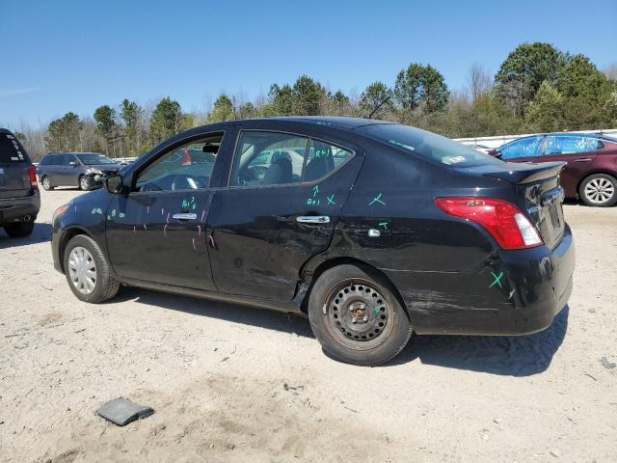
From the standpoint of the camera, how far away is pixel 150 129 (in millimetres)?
53125

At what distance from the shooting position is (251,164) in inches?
158

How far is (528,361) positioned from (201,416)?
2.24 metres

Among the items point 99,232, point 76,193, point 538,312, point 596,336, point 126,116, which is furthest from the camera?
point 126,116

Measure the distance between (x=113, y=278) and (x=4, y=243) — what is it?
17.2 ft

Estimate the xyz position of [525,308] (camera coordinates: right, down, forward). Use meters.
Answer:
(1.27, 0.45, 3.00)

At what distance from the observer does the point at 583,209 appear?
33.1ft

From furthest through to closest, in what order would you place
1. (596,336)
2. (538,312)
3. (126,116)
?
1. (126,116)
2. (596,336)
3. (538,312)

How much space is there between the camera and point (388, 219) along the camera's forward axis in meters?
3.24

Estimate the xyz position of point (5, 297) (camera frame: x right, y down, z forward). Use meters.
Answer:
(-3.31, 0.72, 5.59)

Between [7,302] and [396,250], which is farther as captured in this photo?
[7,302]

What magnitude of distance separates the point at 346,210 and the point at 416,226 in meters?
0.49

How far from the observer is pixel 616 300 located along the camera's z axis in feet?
15.4

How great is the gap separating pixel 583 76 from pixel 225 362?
45.1m

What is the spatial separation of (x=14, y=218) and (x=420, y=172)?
7.75m

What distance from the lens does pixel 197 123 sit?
54.2 m

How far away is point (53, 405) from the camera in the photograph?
322cm

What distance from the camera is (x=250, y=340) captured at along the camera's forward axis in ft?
13.5

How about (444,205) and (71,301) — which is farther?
(71,301)

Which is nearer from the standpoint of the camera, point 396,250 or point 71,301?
point 396,250

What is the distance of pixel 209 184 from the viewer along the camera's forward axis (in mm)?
4164

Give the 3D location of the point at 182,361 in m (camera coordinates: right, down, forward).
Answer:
(-0.93, 0.96, 3.80)

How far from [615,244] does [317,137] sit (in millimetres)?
5278
